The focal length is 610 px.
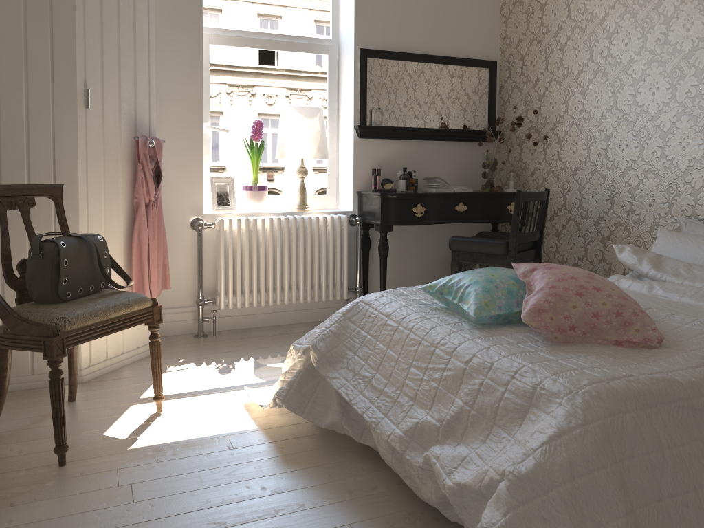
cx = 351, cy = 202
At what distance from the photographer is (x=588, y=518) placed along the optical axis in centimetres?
107

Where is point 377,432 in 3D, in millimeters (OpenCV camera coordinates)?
(72, 645, 1702)

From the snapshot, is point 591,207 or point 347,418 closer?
point 347,418

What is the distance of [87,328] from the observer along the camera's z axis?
2.04m

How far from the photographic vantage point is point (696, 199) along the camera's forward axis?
2.93 m

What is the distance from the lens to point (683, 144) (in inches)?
118

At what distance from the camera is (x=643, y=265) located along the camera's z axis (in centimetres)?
255

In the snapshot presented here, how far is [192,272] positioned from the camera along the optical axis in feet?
11.6

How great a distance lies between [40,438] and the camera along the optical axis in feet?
7.03

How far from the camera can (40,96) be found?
2.60m

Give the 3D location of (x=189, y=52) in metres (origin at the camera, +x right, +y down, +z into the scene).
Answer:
(-0.93, -0.86, 3.46)

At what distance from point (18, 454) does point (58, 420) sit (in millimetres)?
245

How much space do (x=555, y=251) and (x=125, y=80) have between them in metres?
2.69

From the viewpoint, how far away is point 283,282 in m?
3.62

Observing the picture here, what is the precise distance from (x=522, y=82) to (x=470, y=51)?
42 centimetres

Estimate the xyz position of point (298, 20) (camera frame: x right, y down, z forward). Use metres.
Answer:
(-0.35, -1.21, 4.00)

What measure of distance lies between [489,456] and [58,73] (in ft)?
7.62

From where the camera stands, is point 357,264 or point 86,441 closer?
point 86,441

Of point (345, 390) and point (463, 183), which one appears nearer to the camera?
point (345, 390)

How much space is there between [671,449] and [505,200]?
2736 mm

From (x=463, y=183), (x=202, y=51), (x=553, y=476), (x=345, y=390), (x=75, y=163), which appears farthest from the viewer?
(x=463, y=183)

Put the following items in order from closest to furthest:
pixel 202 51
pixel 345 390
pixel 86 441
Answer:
pixel 345 390
pixel 86 441
pixel 202 51

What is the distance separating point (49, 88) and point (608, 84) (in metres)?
2.86
